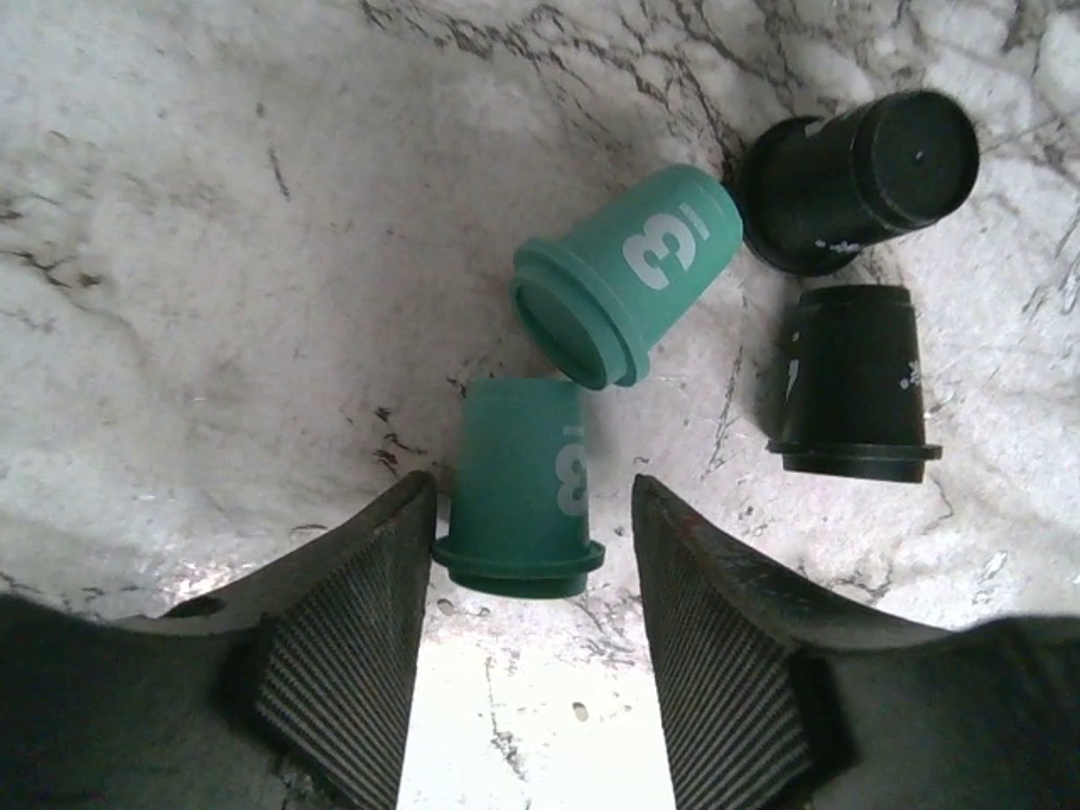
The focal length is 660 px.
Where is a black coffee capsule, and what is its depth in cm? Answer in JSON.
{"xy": [853, 421], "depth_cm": 14.0}
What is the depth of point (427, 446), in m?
0.153
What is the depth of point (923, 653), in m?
0.040
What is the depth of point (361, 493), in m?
0.152
